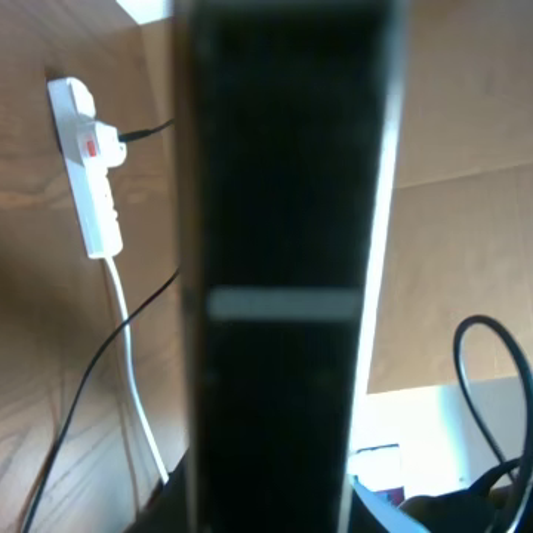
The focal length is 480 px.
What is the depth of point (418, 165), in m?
0.918
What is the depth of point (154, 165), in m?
0.899
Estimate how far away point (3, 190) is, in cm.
43.0
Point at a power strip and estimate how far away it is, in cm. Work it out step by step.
Pixel: (91, 147)
Edges: (76, 79), (119, 251)
Span in pixels = √((119 − 76)² + (251 − 79)²) = 177 px
True span ≈ 20.6 cm
Distance = focal length × true span ÷ span in pixels = 480 × 20.6 ÷ 177 = 55.9 cm
